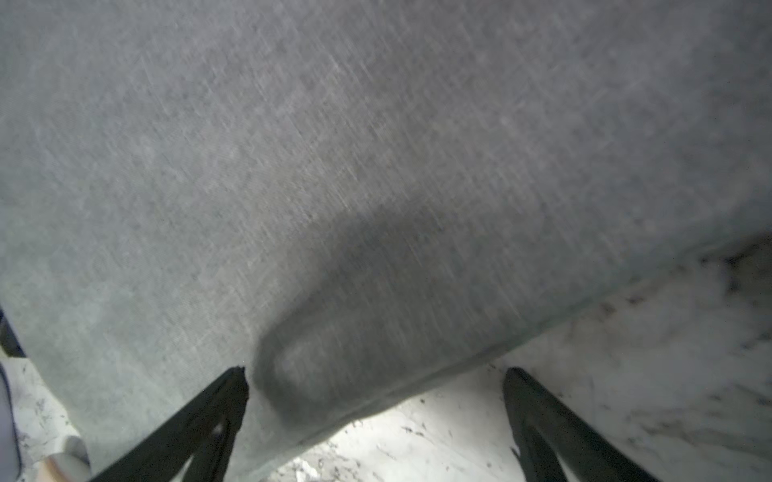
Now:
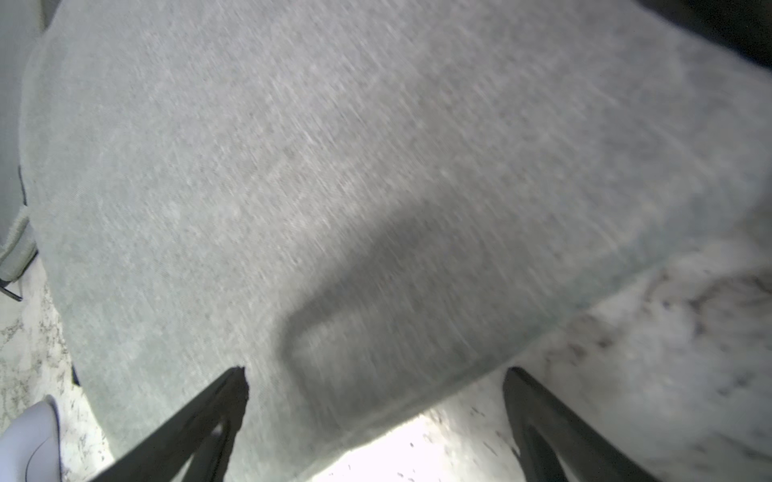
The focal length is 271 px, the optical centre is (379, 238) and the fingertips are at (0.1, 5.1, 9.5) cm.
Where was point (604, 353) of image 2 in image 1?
[634, 310]
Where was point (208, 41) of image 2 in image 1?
out of view
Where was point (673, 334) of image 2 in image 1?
[705, 291]
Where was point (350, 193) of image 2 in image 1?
[384, 137]
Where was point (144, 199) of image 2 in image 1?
[102, 130]
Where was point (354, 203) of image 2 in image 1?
[388, 151]
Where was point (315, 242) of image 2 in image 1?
[335, 195]
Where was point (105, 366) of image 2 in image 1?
[55, 330]
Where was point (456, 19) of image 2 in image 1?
out of view
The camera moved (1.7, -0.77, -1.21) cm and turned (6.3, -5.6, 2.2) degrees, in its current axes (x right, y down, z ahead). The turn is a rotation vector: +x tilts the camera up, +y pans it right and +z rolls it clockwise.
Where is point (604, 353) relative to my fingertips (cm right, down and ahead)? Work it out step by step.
Same point in image 1: (634, 310)
Lens distortion: small
Without the rotation = (634, 310) rotated by (-6.3, 5.6, -2.2) degrees = (704, 341)
Shift in x = 704 - 604 = 100 px
Pixels from centre = 704 - 379 = 325 px
Depth = (focal length · move right - pixels from centre · move ahead) / shift = (271 · 1.7 - 325 · (-1.21)) / 100 = (460.7 - (-393.25)) / 100 = 853.95 / 100 = 8.5 cm
Right of the camera ≈ 7.1 cm
Down from the camera ≈ 3.4 cm
Offset = (right, down, depth) - fingertips = (7.1, 3.4, 8.5) - (0.1, 5.1, 9.5) = (7.0, -1.7, -1.0) cm
Between the fingers? no
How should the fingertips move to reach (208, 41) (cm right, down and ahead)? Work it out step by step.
Same point in image 1: out of view, so can't triangulate
Depth by eye ≈ 13.7 cm
Right of the camera ≈ -8.7 cm
Down from the camera ≈ -9.3 cm
Offset = (right, down, depth) - fingertips = (-8.7, -9.3, 13.7) - (0.1, 5.1, 9.5) = (-8.8, -14.4, 4.2) cm
Between the fingers? no
